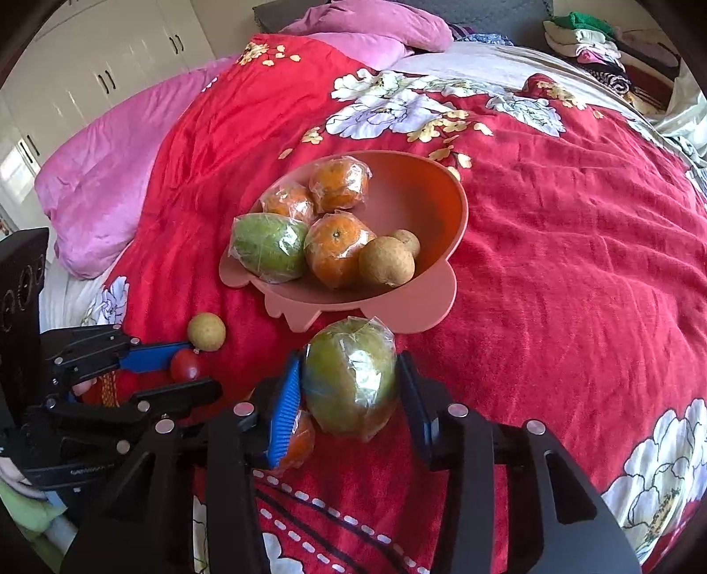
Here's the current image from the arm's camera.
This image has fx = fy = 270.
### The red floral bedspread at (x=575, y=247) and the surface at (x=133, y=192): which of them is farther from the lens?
The surface at (x=133, y=192)

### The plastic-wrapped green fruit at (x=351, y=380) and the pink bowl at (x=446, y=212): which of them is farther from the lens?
The pink bowl

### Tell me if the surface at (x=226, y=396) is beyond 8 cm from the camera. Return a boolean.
True

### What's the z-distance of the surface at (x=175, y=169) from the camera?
28.2 cm

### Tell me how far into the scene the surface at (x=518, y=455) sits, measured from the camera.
6.0 cm

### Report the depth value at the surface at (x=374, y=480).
9.6 cm

